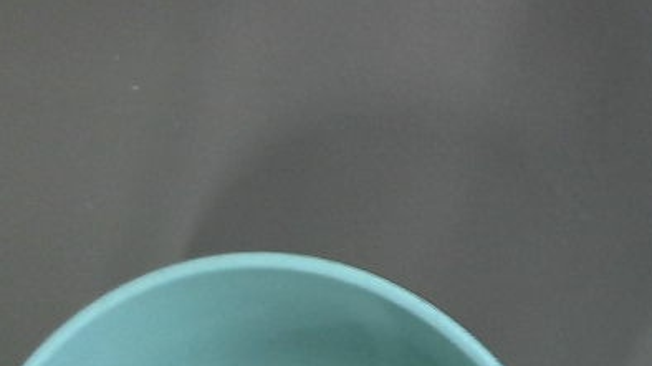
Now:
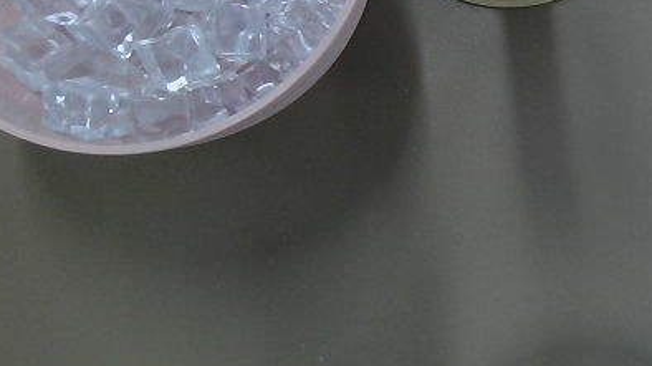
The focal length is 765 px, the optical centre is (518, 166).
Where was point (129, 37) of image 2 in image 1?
out of view
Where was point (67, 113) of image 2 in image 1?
out of view
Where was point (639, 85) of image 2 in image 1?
out of view
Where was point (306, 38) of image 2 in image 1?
out of view
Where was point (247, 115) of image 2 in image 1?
out of view
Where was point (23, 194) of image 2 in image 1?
out of view
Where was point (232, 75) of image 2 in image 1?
out of view
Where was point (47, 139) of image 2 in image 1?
out of view
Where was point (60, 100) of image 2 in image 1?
out of view
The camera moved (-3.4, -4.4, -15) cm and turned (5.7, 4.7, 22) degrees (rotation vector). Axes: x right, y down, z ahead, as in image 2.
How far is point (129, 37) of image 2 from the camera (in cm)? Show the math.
Same point in image 1: out of view, so can't triangulate
Depth ≈ 33.1 cm
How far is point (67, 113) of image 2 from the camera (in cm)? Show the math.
Same point in image 1: out of view, so can't triangulate
Depth ≈ 30.6 cm
